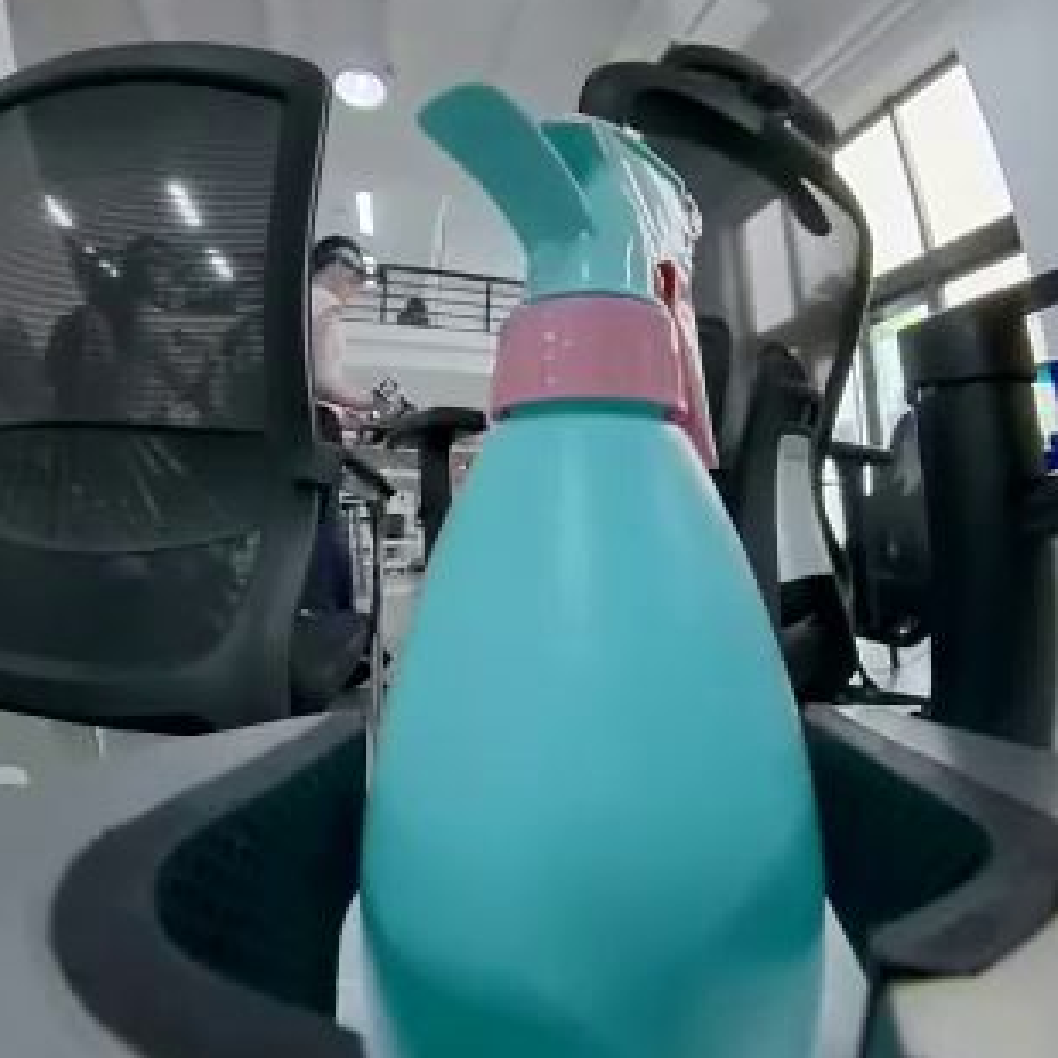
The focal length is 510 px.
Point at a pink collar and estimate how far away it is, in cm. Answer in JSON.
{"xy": [600, 364], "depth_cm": 7.8}
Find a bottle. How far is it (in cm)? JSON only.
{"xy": [594, 792], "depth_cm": 5.5}
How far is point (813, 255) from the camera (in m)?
0.638
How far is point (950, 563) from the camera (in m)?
0.139
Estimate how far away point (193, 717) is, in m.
0.337
